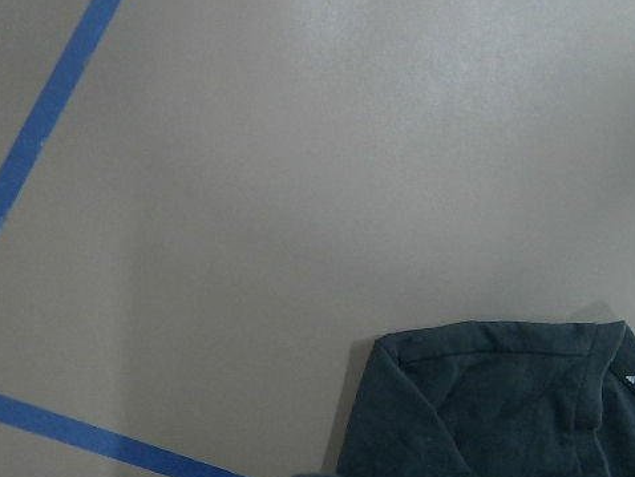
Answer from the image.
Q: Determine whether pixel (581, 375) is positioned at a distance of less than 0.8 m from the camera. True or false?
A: true
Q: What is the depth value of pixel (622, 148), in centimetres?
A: 35.7 cm
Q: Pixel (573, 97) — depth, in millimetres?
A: 344 mm
